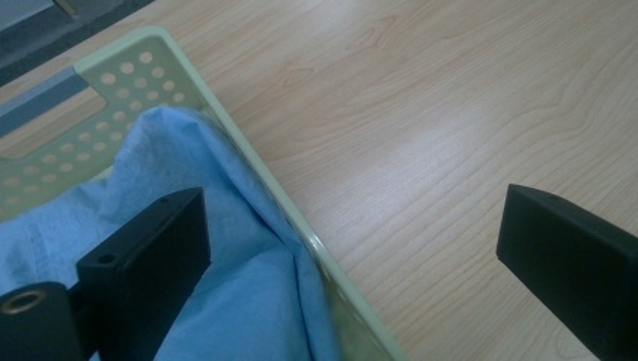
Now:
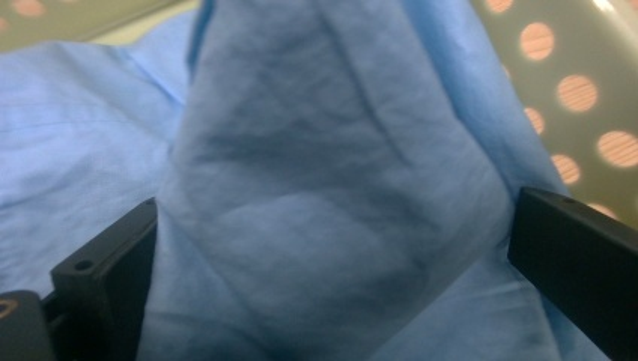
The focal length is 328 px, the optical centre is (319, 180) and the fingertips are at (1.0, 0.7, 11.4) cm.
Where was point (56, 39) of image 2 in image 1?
[77, 183]
